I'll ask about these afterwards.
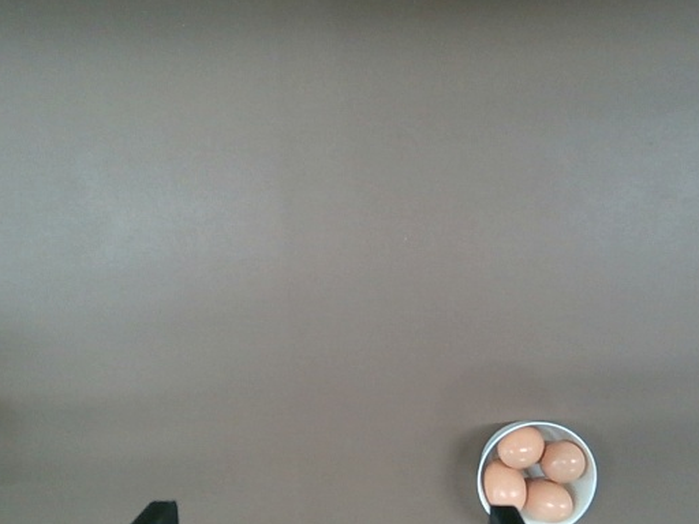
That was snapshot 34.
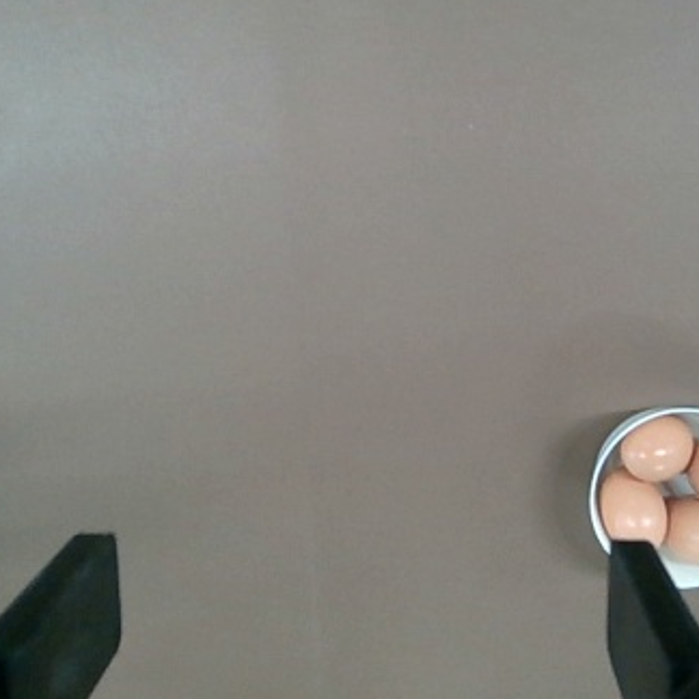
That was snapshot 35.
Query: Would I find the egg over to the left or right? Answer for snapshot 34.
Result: Right
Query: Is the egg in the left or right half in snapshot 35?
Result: Right
